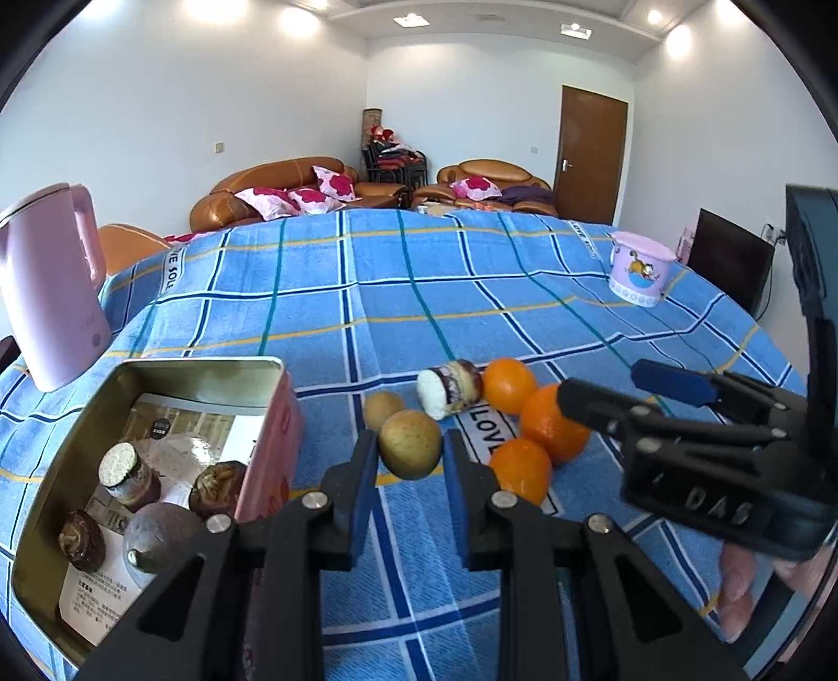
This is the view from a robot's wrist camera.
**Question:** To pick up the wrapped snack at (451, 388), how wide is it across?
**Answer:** 4.1 centimeters

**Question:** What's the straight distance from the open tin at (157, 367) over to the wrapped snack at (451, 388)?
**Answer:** 20.2 centimeters

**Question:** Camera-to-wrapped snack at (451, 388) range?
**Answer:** 18.8 centimeters

